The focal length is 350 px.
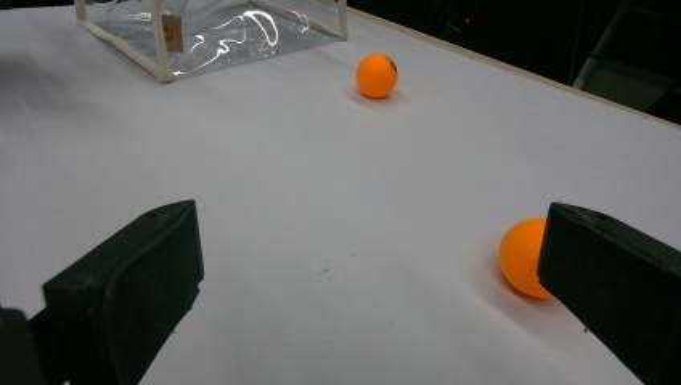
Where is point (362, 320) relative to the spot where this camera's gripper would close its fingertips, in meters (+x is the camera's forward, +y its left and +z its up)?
(0.052, -0.002, -0.054)

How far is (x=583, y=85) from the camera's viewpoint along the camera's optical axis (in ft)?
4.792

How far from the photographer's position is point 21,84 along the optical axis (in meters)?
0.296

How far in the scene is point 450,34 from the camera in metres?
1.884

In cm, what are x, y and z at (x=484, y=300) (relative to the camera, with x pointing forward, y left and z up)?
(17.9, -7.4, -5.6)

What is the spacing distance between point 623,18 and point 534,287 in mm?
1620

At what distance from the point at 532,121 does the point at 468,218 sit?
6.97 inches

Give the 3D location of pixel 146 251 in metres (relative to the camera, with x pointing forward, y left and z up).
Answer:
(0.064, 0.035, -0.011)

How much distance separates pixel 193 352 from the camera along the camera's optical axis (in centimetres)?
14.6

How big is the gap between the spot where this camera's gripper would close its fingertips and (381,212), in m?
0.110

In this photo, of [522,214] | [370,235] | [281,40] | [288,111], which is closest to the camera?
[370,235]

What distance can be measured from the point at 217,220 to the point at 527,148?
25.5 cm

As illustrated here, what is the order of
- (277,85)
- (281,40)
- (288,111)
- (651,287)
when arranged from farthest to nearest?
(281,40) → (277,85) → (288,111) → (651,287)

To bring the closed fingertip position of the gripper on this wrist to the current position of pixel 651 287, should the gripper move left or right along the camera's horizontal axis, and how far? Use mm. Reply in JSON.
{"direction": "right", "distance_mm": 48}

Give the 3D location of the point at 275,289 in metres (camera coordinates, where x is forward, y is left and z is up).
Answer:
(0.172, 0.032, -0.048)

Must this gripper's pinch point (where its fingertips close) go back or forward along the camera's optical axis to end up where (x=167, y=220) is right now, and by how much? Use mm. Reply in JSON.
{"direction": "back", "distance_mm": 39}

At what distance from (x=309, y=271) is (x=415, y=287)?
56mm

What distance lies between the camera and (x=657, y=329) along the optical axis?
6.3cm

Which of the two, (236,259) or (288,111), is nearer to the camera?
(236,259)

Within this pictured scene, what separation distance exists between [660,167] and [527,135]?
11.0cm

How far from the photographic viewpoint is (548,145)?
30.5cm

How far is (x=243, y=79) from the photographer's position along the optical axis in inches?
13.62

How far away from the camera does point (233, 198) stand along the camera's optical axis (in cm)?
21.7

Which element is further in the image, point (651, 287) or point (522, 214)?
point (522, 214)

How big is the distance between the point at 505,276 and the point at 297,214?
0.123m

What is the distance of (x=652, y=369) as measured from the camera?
0.211ft

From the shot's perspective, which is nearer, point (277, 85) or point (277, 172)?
point (277, 172)
